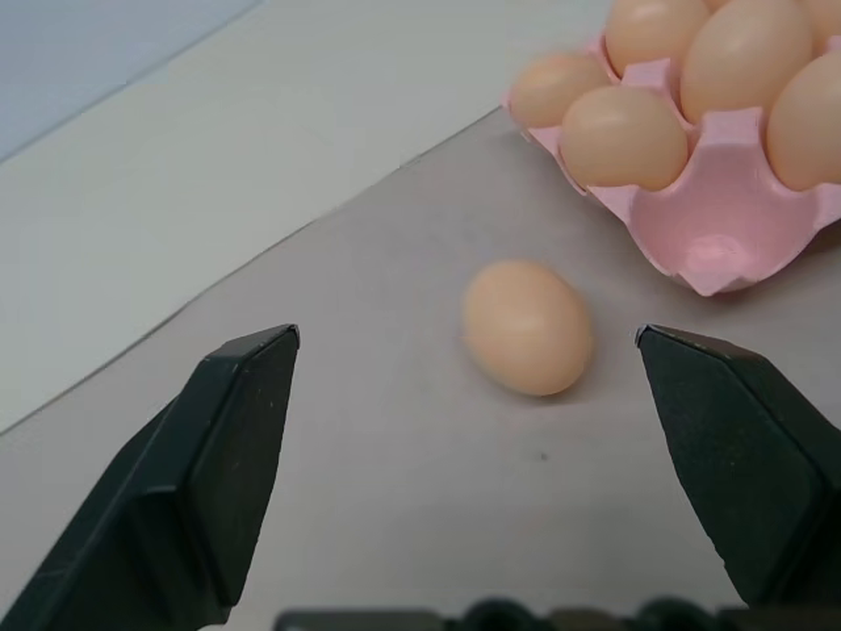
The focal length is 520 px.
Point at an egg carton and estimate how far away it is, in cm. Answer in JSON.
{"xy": [715, 224], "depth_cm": 17.2}
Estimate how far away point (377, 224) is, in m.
0.25
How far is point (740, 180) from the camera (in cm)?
16.9
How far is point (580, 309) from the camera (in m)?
0.16
